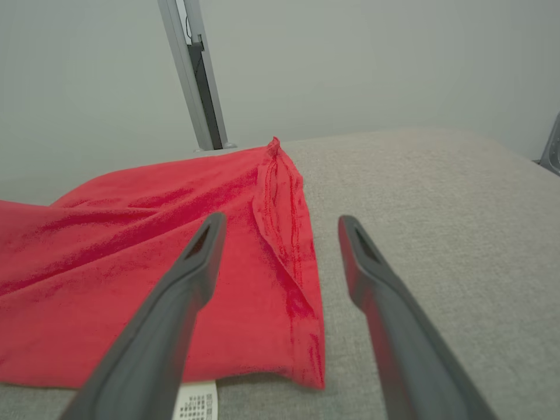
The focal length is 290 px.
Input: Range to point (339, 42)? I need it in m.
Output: about 0.681 m
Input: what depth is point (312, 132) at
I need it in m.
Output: about 0.787 m
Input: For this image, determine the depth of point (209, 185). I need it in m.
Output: about 0.294 m
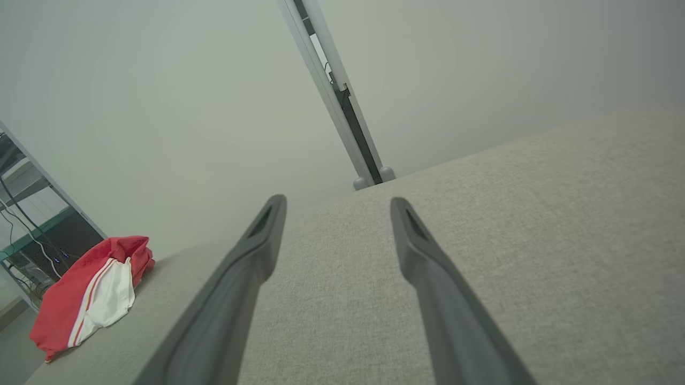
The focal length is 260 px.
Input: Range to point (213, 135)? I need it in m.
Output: about 0.772 m
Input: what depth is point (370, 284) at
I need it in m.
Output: about 0.256 m
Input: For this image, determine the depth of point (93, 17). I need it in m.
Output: about 0.638 m
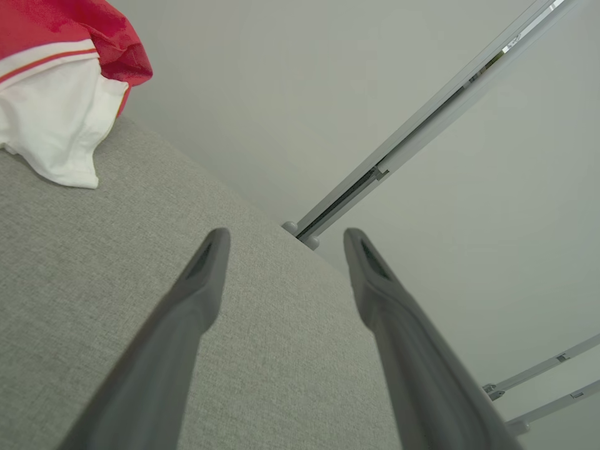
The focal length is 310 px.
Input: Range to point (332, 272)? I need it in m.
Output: about 0.492 m
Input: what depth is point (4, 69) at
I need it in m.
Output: about 0.223 m
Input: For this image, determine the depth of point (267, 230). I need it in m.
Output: about 0.437 m
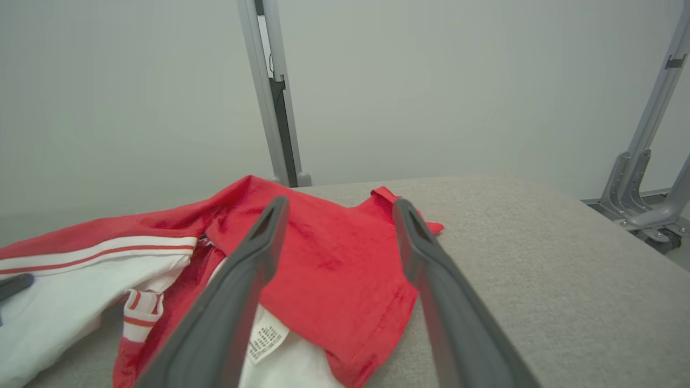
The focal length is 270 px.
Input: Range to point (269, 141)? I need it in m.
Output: about 0.708 m
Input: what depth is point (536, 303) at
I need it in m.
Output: about 0.202 m
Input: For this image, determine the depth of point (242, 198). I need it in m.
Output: about 0.264 m
